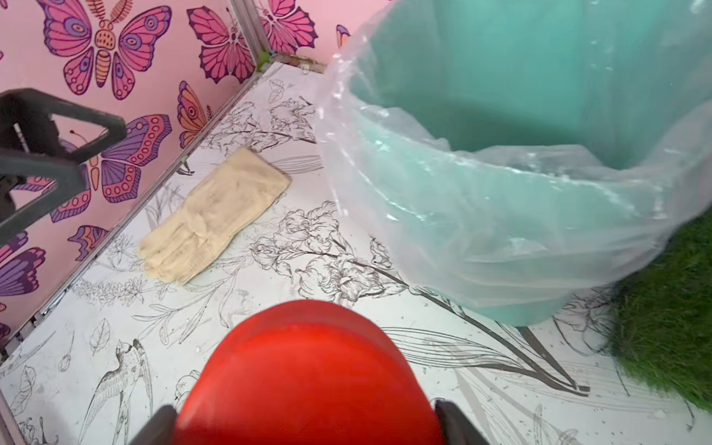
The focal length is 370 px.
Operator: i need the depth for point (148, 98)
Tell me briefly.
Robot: Close to 62.3 cm.
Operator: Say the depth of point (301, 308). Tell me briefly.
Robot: About 9.5 cm.
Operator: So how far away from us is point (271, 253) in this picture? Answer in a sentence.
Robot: It's 51.5 cm away.
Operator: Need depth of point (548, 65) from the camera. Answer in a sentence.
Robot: The camera is 36.5 cm from point (548, 65).
